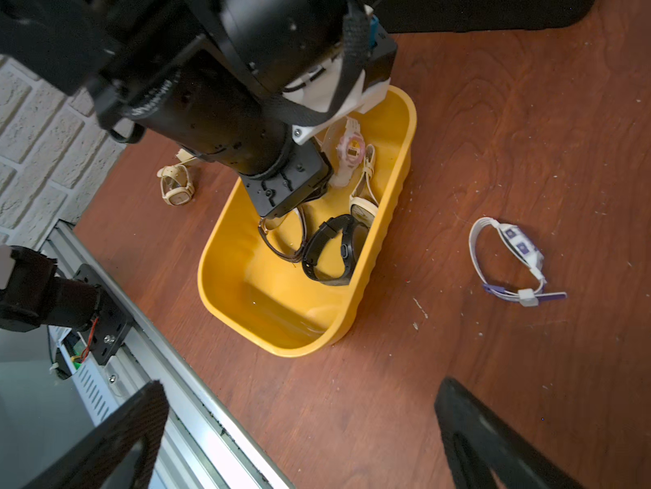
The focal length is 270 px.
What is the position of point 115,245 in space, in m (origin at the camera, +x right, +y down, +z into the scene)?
(-0.361, 0.002, 0.442)

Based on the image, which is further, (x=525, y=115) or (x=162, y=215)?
(x=162, y=215)

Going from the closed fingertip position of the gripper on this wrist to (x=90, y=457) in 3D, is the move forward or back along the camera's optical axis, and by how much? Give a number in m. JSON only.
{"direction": "back", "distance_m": 0.041}

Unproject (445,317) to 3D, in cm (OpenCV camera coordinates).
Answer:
(9.7, 5.6, 23.5)

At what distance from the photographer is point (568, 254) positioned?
221 millimetres

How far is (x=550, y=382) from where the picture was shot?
200 mm

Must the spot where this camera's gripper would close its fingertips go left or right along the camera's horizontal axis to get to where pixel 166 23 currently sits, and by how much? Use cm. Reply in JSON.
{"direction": "left", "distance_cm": 5.5}

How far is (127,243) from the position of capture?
1.413 ft

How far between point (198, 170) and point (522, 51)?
1.419ft

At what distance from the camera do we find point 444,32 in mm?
338

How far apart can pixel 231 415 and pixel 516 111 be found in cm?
39.3

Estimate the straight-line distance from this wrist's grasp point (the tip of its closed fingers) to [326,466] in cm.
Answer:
18.1

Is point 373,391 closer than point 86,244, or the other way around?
point 373,391

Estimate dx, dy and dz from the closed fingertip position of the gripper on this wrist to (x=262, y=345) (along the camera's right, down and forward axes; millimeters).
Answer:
(-43, 23, 115)

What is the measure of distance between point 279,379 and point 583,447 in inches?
8.75

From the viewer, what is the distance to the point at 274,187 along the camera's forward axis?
0.220m

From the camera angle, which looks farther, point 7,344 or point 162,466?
point 7,344

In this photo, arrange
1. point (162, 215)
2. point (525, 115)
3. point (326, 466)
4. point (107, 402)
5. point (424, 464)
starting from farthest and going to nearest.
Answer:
1. point (162, 215)
2. point (107, 402)
3. point (525, 115)
4. point (326, 466)
5. point (424, 464)

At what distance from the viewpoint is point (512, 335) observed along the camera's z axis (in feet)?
0.707

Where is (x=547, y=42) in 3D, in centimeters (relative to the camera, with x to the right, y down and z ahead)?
(21.7, -18.5, 28.5)

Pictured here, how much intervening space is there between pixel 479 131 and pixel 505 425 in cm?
26.9

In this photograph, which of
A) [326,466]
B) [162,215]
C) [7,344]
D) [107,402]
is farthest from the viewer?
[7,344]

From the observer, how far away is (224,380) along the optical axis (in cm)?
28.8

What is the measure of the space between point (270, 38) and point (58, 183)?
0.707 m

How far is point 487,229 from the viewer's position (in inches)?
9.70

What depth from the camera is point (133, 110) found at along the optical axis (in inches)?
4.57

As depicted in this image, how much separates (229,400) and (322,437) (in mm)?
106
